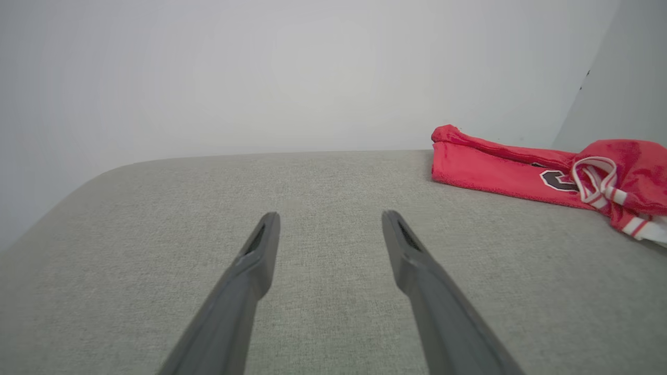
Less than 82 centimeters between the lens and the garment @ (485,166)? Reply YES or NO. YES
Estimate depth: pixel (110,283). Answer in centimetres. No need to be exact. 22 centimeters.
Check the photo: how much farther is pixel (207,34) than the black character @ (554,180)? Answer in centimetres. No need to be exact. Pixel (207,34) is 12 centimeters farther back.
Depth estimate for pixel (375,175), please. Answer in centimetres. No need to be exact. It's about 36 centimeters away.
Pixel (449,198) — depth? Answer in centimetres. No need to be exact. Approximately 30 centimeters.
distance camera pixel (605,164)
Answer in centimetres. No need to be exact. Maybe 30 centimeters.
